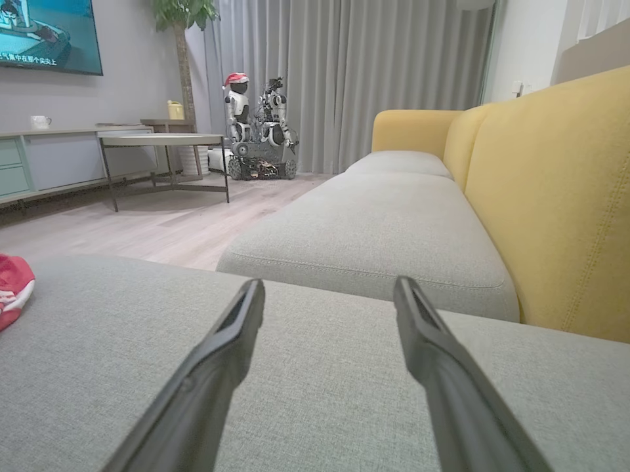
The spot at pixel 440,337 and the yellow backrest at 594,196 are 1.5 ft apart.
From where the picture was taken, the spot at pixel 144,165 is about 8.8 ft away.
When the spot at pixel 194,126 and the yellow backrest at 594,196 are compared by camera distance, the farther is the spot at pixel 194,126.
Depth-wise, of the spot at pixel 86,166 and the spot at pixel 141,394, the nearer is the spot at pixel 141,394.
The distance between the lens and the spot at pixel 284,111 is 11.2 ft.
The spot at pixel 357,151 sits 12.1 ft from the camera.
